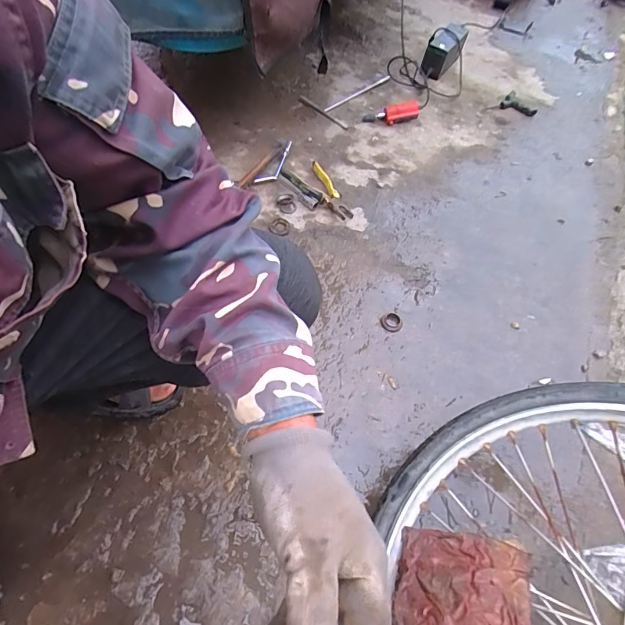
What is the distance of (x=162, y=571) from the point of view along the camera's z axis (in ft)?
1.812

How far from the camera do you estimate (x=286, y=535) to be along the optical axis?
226mm

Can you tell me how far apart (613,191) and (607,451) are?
25.48 inches

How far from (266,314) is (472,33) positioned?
1347 mm

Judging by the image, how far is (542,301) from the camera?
83.3 cm

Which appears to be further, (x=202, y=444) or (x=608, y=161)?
(x=608, y=161)

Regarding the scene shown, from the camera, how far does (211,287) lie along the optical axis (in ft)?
0.988

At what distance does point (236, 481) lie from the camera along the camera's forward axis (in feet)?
2.026

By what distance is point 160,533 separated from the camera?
0.575 m

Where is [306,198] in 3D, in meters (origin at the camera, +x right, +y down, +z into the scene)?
(-0.014, -0.256, 0.912)

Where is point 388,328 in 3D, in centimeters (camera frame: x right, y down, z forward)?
(14.3, 3.0, 77.3)

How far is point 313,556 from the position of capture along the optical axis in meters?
0.218

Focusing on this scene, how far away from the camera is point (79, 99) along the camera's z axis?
214 millimetres

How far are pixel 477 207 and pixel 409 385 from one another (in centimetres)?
49.4

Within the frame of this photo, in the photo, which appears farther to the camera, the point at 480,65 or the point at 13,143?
the point at 480,65

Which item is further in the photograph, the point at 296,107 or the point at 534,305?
the point at 296,107

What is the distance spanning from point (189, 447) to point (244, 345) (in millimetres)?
418

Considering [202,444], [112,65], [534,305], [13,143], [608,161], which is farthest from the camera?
[608,161]

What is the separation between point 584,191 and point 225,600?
1116mm

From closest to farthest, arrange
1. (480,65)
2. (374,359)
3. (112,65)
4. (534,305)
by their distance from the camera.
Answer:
(112,65) → (374,359) → (534,305) → (480,65)

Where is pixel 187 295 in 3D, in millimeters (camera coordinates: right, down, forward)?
(-93, -12, 301)

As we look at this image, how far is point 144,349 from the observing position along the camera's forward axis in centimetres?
39.4

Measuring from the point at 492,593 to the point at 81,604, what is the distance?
50.4 centimetres
